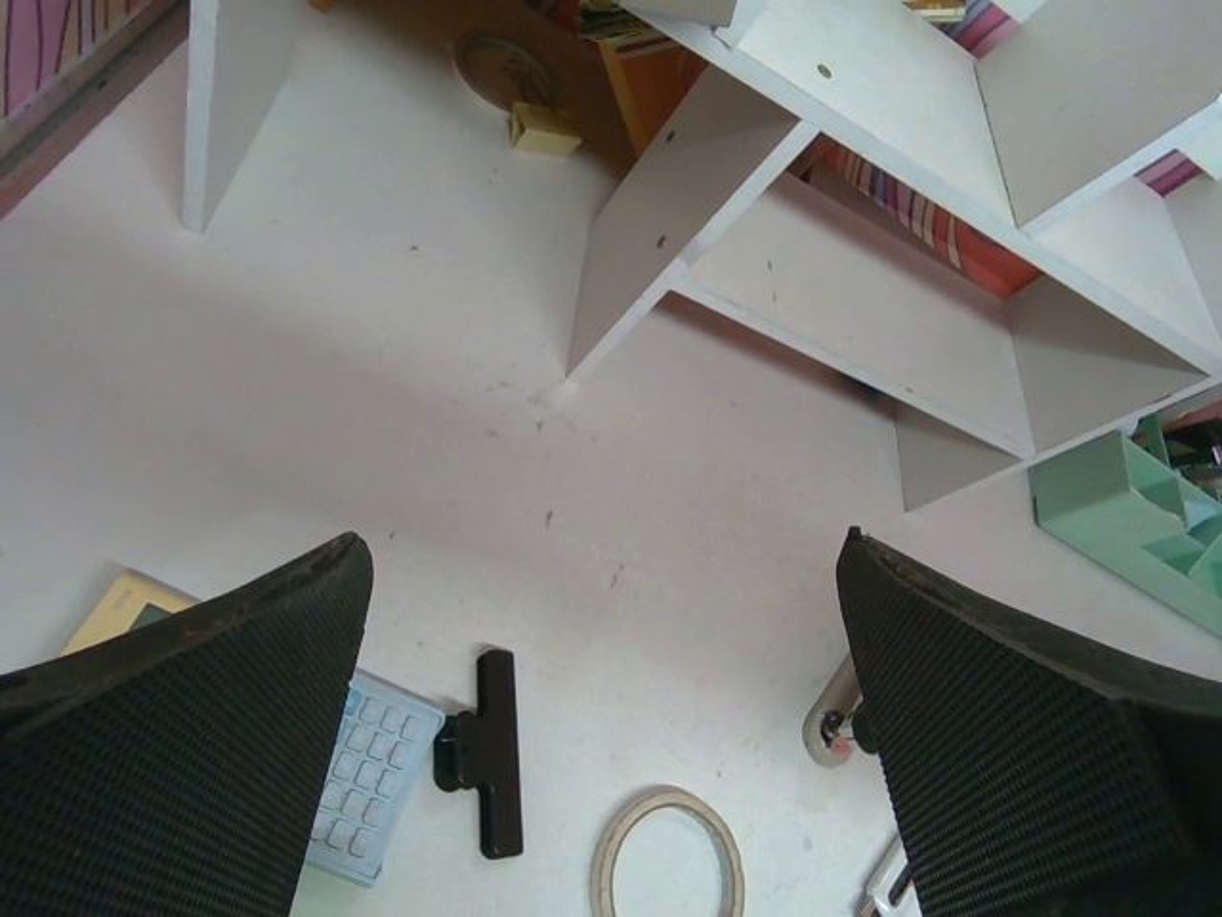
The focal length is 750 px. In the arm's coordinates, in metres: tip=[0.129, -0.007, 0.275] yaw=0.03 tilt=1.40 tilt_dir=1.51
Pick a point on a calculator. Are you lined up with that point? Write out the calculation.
Calculator: at (388, 730)
Spot straight below the gripper: (337, 734)
Error right in the picture ≈ 0.020 m
Error up in the picture ≈ 0.000 m
Picture right, in the arm's axes = (cos(yaw), sin(yaw)) = (cos(0.03), sin(0.03)) = (1.000, 0.030)
Picture up, in the arm's axes = (-sin(yaw), cos(yaw)) = (-0.030, 1.000)
Move = error right × picture right + error up × picture up = 0.020 × (1.000, 0.030) + 0.000 × (-0.030, 1.000) = (0.020, 0.001) m
New position = tip + move = (0.129, -0.007) + (0.020, 0.001) = (0.149, -0.006) m
Length of the move = √(0.020² + 0.001²) = 0.02002 m
Lined up (within 0.02 m)? 0.02002 ≥ 0.02, so no
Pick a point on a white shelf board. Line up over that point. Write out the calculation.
White shelf board: at (808, 272)
Spot straight below the gripper: (337, 734)
Error right in the picture ≈ 0.226 m
Error up in the picture ≈ 0.283 m
Picture right, in the arm's axes = (cos(yaw), sin(yaw)) = (cos(0.03), sin(0.03)) = (1.000, 0.030)
Picture up, in the arm's axes = (-sin(yaw), cos(yaw)) = (-0.030, 1.000)
Move = error right × picture right + error up × picture up = 0.226 × (1.000, 0.030) + 0.283 × (-0.030, 1.000) = (0.218, 0.290) m
New position = tip + move = (0.129, -0.007) + (0.218, 0.290) = (0.347, 0.283) m
Length of the move = √(0.218² + 0.290²) = 0.363 m
Lined up already (within 0.02 m)? 0.363 ≥ 0.02, so no
